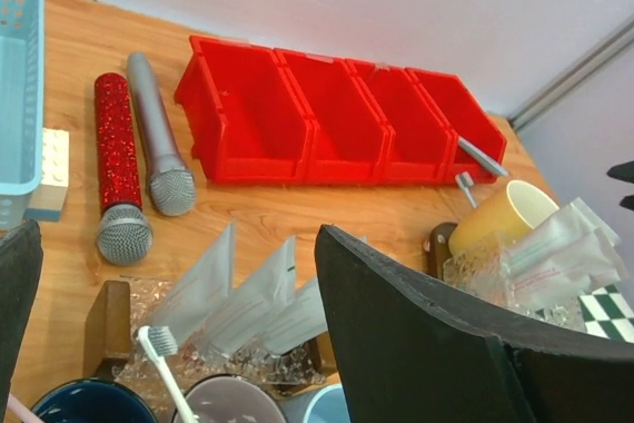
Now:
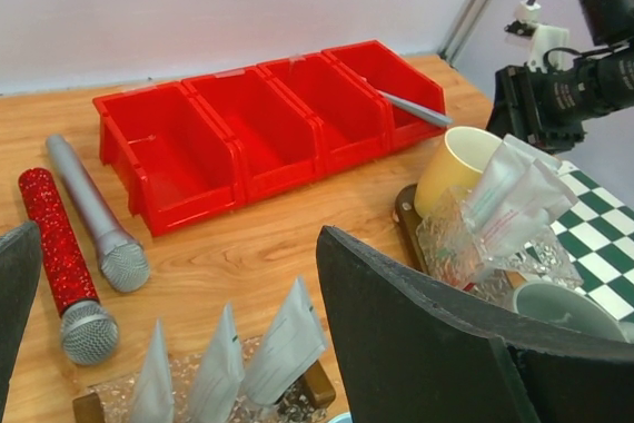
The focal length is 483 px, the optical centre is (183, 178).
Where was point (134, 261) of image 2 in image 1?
[184, 187]
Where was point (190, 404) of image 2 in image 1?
[210, 324]
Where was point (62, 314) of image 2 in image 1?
[106, 210]
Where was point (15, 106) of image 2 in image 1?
[107, 15]
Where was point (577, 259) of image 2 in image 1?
hidden
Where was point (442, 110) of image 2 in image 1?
[500, 163]
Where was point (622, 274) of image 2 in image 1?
hidden
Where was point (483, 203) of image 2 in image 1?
[526, 254]
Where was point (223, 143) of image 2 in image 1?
[297, 115]
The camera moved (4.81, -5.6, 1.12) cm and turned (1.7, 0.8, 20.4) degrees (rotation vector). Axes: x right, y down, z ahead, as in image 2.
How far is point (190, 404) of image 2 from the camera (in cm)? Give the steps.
In image 1: (210, 324)
Lens distortion: small
Corrected for the turn = (210, 324) rotated by (-1.7, -0.8, -20.4) degrees = (256, 322)
Shift in y = 322 - 404 = -82 px
Pixels from centre = 322 - 178 = 144 px
Depth = (focal length * move down - pixels from centre * move ahead) / shift = (483 * (-5.6) - 144 * 1.12) / (-82) = (-2704.8 - 161.28) / (-82) = -2866.08 / (-82) = 35.0 cm
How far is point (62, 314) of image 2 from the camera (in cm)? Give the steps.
In image 1: (106, 210)
Lens distortion: small
Corrected for the turn = (106, 210) rotated by (-1.7, -0.8, -20.4) degrees = (118, 250)
Shift in y = 250 - 314 = -64 px
Pixels from centre = 250 - 178 = 72 px
Depth = (focal length * move down - pixels from centre * move ahead) / shift = (483 * (-5.6) - 72 * 1.12) / (-64) = (-2704.8 - 80.64) / (-64) = -2785.44 / (-64) = 43.5 cm
